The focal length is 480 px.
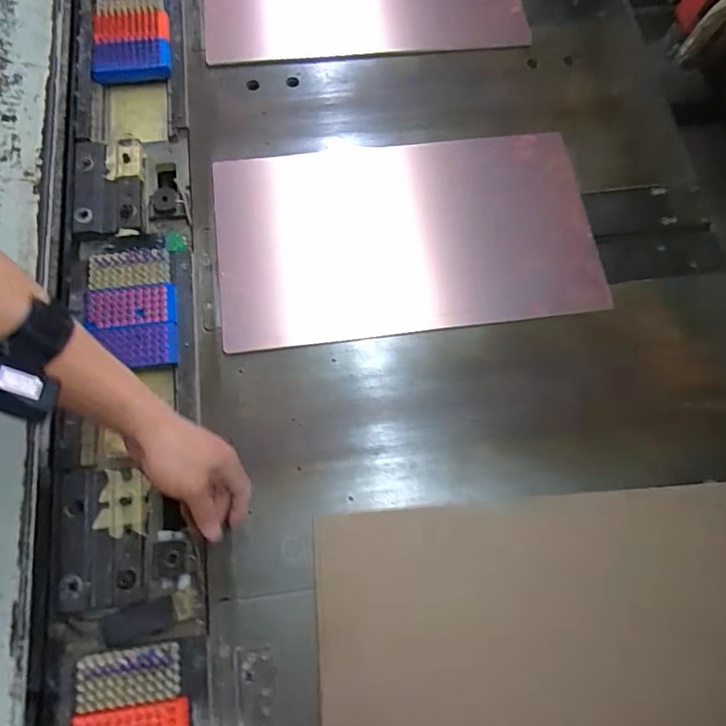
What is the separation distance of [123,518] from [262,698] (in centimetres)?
24.6

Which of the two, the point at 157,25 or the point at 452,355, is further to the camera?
the point at 157,25

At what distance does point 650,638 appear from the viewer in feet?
1.757

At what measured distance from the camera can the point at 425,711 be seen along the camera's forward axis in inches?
20.18

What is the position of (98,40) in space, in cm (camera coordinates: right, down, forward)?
(-39.7, -48.5, 72.4)

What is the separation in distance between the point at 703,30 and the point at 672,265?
0.280 meters

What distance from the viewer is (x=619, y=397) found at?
60.5 cm

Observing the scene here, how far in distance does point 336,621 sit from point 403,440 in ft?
0.713

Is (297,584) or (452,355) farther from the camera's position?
(452,355)

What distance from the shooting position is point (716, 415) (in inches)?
23.94

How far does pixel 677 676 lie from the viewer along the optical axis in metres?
0.520

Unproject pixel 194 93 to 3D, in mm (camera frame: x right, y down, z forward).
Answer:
(-255, -409, 732)

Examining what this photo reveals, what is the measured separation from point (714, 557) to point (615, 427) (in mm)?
177

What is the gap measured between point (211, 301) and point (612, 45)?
2.378 ft

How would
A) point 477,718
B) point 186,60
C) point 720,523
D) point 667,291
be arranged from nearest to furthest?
point 477,718 < point 720,523 < point 667,291 < point 186,60

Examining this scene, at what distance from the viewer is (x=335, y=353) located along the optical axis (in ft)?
2.032

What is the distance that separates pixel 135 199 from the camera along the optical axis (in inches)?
26.63

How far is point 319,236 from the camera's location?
67.6 cm

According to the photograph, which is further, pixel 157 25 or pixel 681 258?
pixel 157 25

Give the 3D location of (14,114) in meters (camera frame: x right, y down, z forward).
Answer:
(-0.472, -0.336, 0.654)

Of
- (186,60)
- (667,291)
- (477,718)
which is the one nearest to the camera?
(477,718)

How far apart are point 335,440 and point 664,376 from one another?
426 mm

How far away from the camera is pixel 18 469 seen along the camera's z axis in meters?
0.518
